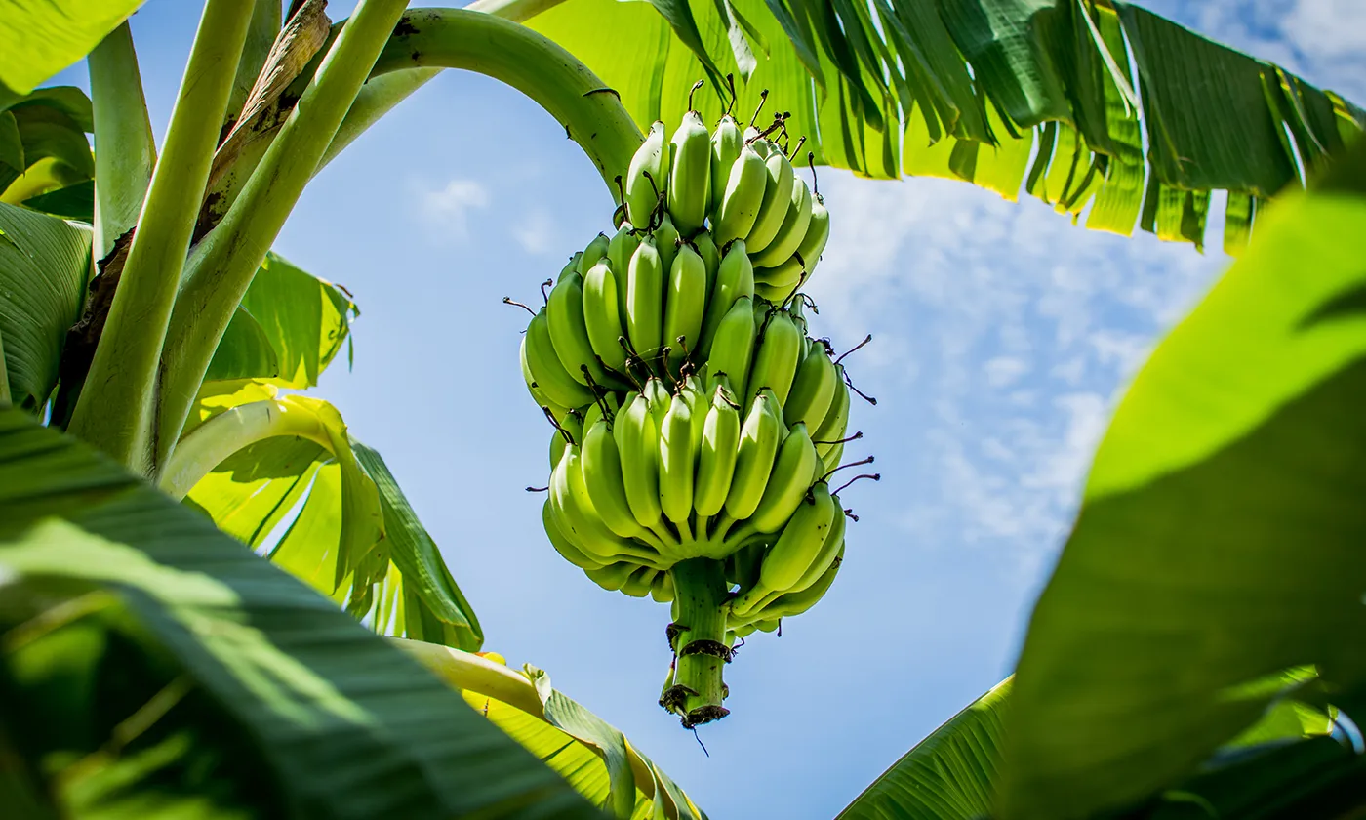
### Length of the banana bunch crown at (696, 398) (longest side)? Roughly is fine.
0.6m

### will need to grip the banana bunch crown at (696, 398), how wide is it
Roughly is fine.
0.3m

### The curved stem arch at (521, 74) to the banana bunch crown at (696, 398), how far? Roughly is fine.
0.5m

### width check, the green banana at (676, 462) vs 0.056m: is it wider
no

